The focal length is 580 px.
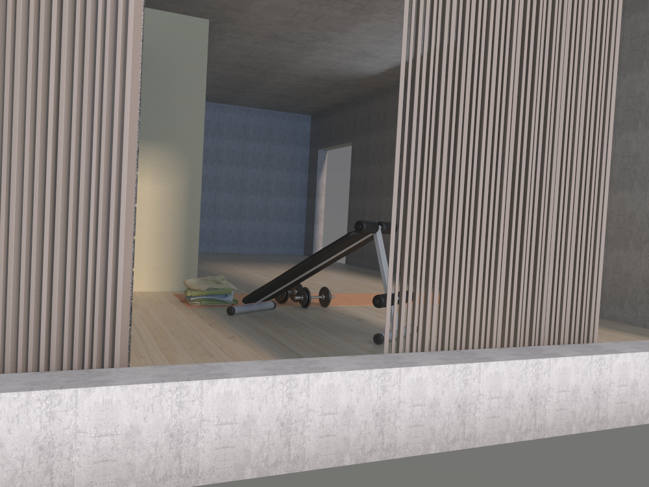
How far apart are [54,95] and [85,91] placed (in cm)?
8

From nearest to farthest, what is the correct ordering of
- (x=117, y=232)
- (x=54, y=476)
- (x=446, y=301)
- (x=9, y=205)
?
(x=54, y=476), (x=9, y=205), (x=117, y=232), (x=446, y=301)

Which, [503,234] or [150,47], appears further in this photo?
[150,47]

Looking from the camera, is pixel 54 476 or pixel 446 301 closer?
pixel 54 476

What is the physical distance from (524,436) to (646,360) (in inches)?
27.3

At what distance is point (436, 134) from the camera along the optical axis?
221 cm

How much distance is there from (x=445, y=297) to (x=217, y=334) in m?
1.72

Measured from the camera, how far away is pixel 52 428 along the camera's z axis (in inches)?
59.4

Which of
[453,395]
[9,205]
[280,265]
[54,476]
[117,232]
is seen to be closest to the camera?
[54,476]

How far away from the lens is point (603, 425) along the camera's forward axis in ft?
7.70

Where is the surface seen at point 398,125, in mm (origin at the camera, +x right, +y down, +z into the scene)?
(273, -433, 2115)

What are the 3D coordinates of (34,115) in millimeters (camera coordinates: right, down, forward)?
(-831, -366, 1647)

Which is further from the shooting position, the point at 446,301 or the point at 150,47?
the point at 150,47

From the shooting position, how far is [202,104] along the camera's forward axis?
5.31 metres

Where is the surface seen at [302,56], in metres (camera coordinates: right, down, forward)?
(-0.27, -2.35, 7.25)

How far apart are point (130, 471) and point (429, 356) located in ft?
3.55

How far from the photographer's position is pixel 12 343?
5.40 ft

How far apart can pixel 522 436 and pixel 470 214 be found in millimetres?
861

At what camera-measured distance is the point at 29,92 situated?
1.62m

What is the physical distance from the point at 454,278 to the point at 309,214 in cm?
907

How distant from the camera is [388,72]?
7.77 m

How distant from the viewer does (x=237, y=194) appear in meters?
10.9

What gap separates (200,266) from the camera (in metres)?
7.87
